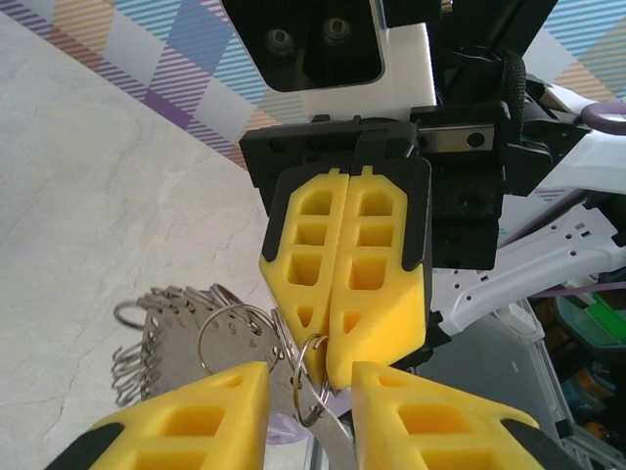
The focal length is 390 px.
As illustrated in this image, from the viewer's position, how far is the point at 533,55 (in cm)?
56.0

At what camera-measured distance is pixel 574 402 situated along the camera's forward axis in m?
2.158

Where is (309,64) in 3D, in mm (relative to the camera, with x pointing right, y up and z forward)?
(1, 56, 124)

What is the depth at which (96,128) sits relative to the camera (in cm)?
52.6

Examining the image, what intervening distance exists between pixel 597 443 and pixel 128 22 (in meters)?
1.120

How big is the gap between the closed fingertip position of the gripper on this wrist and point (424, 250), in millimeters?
48

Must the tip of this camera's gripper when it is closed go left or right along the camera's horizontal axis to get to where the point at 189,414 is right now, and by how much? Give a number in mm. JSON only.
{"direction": "left", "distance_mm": 23}

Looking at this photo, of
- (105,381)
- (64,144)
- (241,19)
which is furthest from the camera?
(64,144)

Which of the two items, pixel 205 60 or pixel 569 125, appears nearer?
pixel 569 125

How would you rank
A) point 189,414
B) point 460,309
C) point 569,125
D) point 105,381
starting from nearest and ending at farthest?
point 189,414 → point 569,125 → point 105,381 → point 460,309

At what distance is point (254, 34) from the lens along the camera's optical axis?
0.115 m

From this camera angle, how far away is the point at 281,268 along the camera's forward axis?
0.382ft

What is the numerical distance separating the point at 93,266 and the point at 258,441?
0.390 meters

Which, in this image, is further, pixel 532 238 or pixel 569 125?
pixel 532 238

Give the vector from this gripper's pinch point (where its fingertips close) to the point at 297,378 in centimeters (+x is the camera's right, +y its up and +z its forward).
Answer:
(-0.3, -0.3, 1.0)

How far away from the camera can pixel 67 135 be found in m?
0.490

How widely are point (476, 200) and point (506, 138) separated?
0.024 m

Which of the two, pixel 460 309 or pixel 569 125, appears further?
pixel 460 309

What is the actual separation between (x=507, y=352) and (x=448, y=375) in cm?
23.8

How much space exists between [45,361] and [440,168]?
1.162 feet

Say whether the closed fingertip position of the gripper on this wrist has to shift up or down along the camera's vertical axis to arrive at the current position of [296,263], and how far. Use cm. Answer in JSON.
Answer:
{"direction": "up", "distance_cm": 2.7}

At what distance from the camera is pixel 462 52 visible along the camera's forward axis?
0.180 meters

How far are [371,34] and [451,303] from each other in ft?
1.212

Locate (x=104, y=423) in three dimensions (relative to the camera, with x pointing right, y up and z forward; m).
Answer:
(-0.034, -0.032, 0.064)

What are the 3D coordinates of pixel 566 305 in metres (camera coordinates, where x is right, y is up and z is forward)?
(1.434, -0.385, 2.103)

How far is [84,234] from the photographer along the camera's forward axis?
0.419 metres

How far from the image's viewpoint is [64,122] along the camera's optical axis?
50.0 cm
